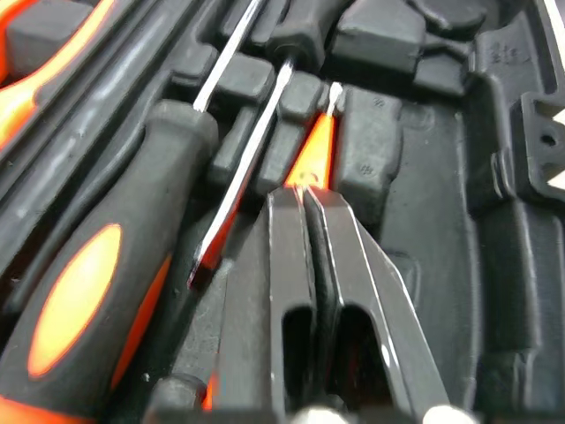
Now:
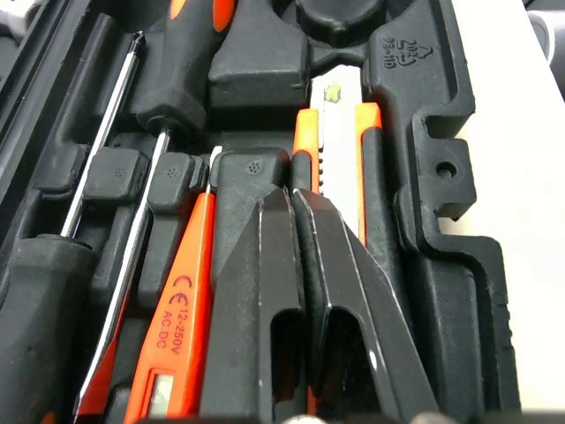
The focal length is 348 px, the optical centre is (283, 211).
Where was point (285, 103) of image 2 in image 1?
[397, 68]
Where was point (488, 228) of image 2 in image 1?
hidden
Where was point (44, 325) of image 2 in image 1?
[178, 177]
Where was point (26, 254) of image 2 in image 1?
[171, 112]
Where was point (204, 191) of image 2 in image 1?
[325, 113]
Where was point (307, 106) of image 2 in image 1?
[413, 77]
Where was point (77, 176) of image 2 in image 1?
[207, 72]
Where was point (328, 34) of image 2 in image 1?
[435, 29]
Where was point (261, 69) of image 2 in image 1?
[386, 33]
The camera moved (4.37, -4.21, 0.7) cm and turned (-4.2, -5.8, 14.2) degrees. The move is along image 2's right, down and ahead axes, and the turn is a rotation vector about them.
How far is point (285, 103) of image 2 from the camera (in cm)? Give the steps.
Match in image 1: (397, 68)
Lens distortion: small
Corrected for the turn = (397, 68) rotated by (4.2, 5.8, -14.2) degrees = (397, 1)
Parallax in x = 397 - 285 = 112 px
Pixels from centre = 397 - 283 = 114 px
Depth = (focal length × move right - pixels from centre × move ahead) / parallax = (348 × 4.37 - 114 × 0.7) / 112 = (1520.76 - 79.8) / 112 = 1440.96 / 112 = 12.9 cm
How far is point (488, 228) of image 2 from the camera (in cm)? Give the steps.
Match in image 1: hidden, so can't triangulate
Estimated depth ≈ 12.4 cm
